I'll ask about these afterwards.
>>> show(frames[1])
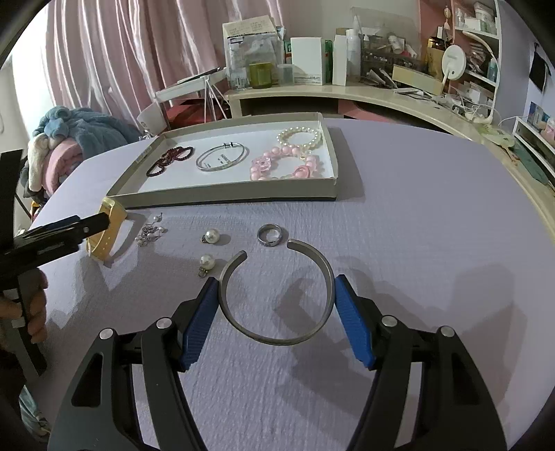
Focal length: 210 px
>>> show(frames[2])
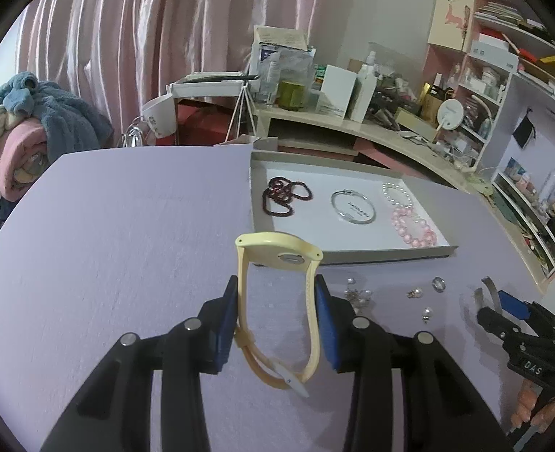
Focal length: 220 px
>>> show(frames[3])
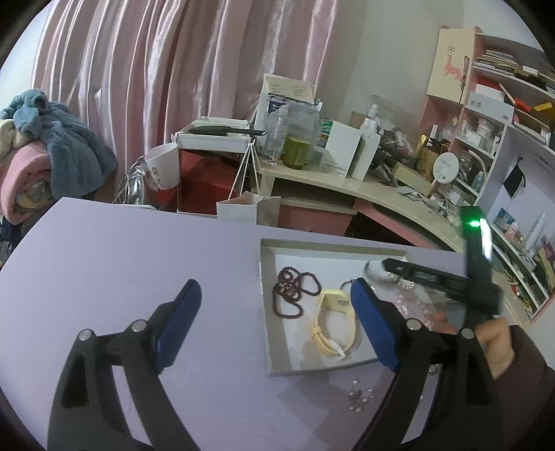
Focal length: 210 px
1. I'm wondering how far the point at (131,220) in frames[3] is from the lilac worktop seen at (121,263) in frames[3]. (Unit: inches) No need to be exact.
4 inches
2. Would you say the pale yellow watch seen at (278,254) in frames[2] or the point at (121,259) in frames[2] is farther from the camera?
the point at (121,259) in frames[2]
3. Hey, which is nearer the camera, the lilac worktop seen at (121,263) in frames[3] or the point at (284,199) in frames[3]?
the lilac worktop seen at (121,263) in frames[3]
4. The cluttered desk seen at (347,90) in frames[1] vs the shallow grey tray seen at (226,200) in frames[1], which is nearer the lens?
the shallow grey tray
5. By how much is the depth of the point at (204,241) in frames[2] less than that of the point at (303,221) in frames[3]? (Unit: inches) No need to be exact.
21 inches
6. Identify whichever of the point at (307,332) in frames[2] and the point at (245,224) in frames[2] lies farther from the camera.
the point at (245,224) in frames[2]
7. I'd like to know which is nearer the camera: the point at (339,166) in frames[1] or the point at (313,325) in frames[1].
the point at (313,325) in frames[1]
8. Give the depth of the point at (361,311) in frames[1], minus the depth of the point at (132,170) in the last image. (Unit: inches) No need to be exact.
-22 inches
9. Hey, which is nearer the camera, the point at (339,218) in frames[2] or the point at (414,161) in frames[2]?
the point at (339,218) in frames[2]
